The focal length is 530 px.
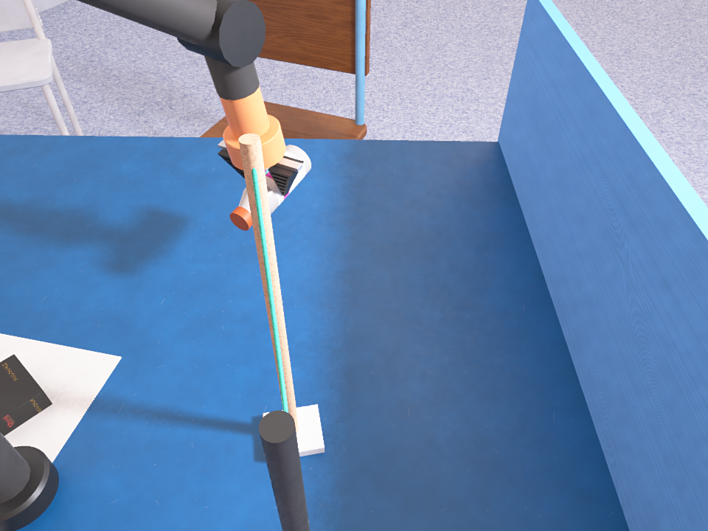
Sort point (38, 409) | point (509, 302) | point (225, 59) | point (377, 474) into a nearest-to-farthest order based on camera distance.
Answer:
1. point (225, 59)
2. point (377, 474)
3. point (38, 409)
4. point (509, 302)

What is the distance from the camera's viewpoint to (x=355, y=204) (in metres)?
0.97

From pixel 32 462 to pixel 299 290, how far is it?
1.305ft

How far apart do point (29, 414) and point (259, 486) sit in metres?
0.30

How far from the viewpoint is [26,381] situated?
0.66 meters

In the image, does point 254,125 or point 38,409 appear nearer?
point 254,125

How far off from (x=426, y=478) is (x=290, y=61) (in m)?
1.33

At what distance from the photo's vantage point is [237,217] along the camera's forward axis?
2.222 feet

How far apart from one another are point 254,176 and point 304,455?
1.229ft

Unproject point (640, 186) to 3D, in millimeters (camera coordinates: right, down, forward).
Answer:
(297, -81, 553)

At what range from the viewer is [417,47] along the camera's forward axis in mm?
3247

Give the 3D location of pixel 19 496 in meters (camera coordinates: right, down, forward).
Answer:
(-0.346, 0.239, 0.551)

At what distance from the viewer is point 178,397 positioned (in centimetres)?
67.8

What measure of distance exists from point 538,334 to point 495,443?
0.625 ft

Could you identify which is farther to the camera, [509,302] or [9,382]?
[509,302]

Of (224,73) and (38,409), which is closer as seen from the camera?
(224,73)

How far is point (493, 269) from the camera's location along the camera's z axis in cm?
85.1

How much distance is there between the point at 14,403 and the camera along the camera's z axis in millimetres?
638

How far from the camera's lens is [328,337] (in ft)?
2.46

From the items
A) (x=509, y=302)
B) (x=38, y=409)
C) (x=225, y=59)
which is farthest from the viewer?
(x=509, y=302)

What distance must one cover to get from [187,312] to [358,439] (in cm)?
32.1

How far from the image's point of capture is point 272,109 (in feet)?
5.56

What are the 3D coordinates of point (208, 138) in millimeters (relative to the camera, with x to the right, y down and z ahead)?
(-313, -274, 1146)
